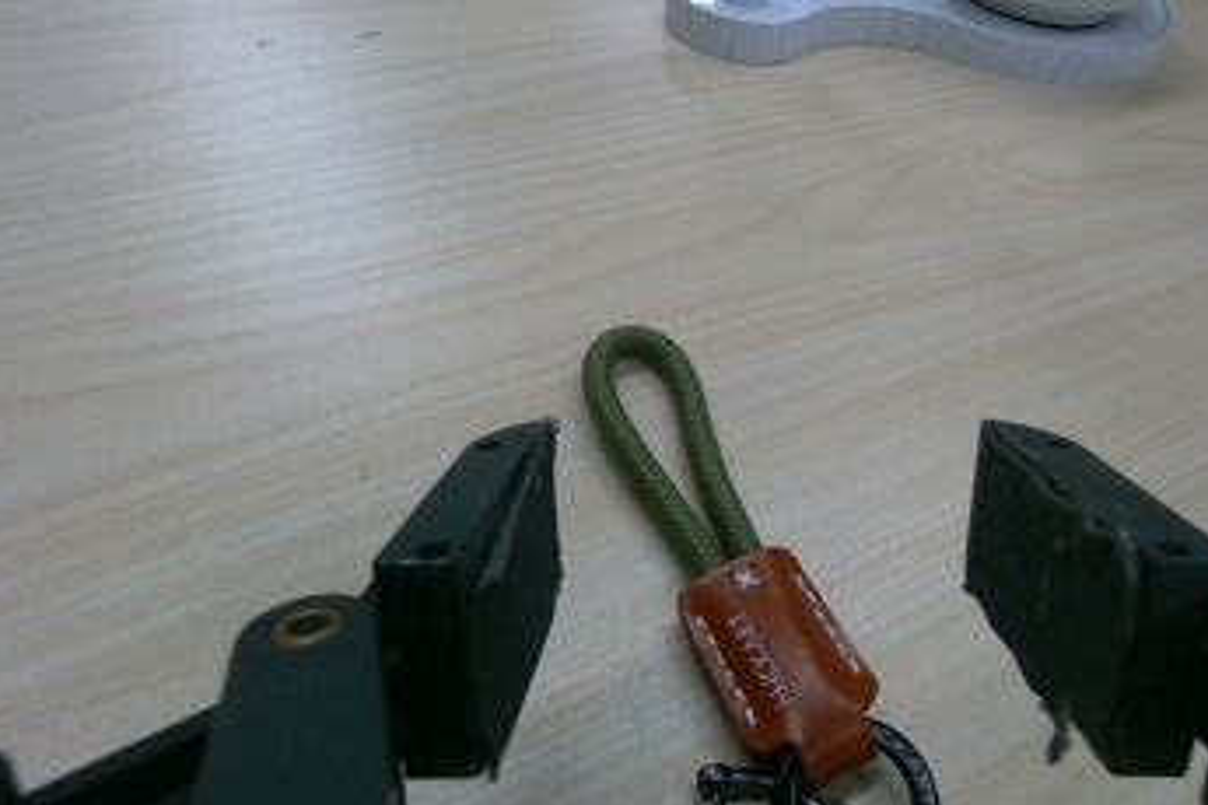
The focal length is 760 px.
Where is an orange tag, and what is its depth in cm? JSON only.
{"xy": [789, 673], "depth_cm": 12.2}
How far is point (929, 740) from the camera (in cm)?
13.3
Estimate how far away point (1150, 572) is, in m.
0.067
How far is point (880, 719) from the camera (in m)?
0.134
